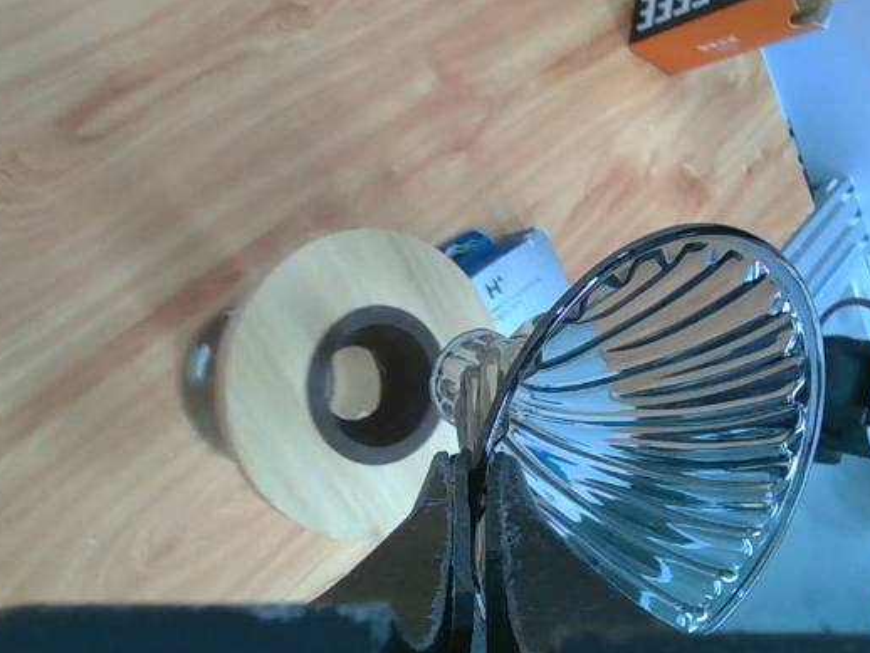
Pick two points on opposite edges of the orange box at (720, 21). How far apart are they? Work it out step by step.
True span ≈ 13.6 cm
Endpoints: (634, 21), (825, 21)
Span in pixels = 825 − 634 = 191 px
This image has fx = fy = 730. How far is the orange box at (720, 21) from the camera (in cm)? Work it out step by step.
Distance = focal length × true span / span in pixels = 730 × 13.6 / 191 = 52.0 cm
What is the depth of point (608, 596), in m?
0.079
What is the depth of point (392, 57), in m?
0.436
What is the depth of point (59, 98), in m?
0.334
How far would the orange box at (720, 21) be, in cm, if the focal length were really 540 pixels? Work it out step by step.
Distance = focal length × true span / span in pixels = 540 × 13.6 / 191 = 38.5 cm
